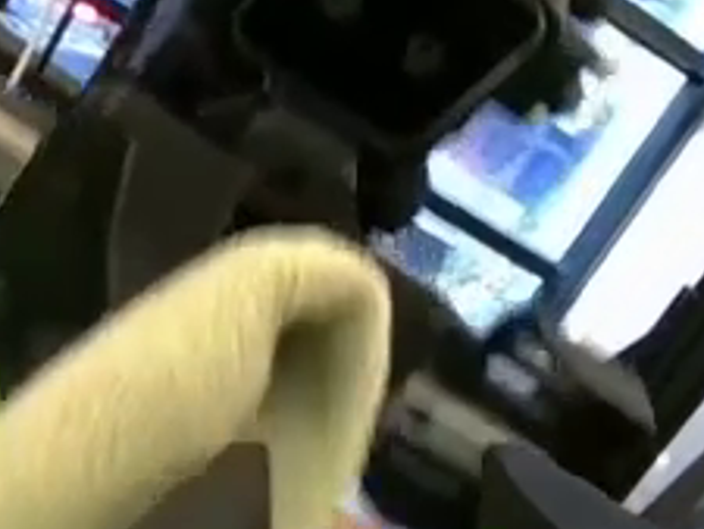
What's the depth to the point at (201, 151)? 169 millimetres
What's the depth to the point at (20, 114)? 175 millimetres
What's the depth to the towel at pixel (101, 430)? 103 millimetres
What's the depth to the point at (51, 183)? 168 millimetres
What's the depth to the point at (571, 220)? 3472 millimetres
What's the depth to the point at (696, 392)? 603 millimetres
